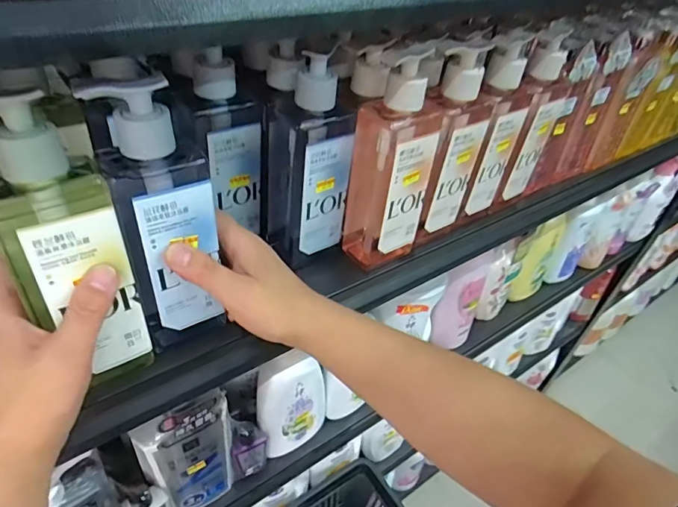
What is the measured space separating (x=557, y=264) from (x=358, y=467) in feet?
1.92

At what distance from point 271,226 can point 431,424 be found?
0.25 meters

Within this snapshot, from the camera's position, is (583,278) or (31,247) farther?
(583,278)

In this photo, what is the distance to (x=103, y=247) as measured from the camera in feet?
1.01

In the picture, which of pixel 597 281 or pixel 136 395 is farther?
pixel 597 281

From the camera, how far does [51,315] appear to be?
0.31m

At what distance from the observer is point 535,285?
3.216 feet

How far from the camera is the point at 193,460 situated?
546 millimetres

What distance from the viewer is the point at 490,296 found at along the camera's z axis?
86.2 cm

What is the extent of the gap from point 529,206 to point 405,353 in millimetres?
402

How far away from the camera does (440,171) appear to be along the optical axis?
1.527ft

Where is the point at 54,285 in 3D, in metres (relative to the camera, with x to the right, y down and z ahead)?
(-0.184, 0.021, 0.299)

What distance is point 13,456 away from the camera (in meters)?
0.27

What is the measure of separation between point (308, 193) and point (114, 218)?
178mm

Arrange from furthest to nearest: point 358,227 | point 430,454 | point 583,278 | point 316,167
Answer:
point 583,278
point 358,227
point 316,167
point 430,454

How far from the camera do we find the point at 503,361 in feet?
3.79

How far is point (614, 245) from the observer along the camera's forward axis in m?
1.08

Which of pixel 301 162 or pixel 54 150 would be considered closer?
pixel 54 150

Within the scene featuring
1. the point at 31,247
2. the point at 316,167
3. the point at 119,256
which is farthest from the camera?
the point at 316,167

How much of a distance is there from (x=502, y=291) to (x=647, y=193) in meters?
0.44

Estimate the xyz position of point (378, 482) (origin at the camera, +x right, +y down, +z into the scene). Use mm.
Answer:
(76, 437, 886)

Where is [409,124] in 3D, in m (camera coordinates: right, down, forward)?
(0.064, -0.117, 0.421)

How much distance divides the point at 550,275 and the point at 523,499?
2.441ft
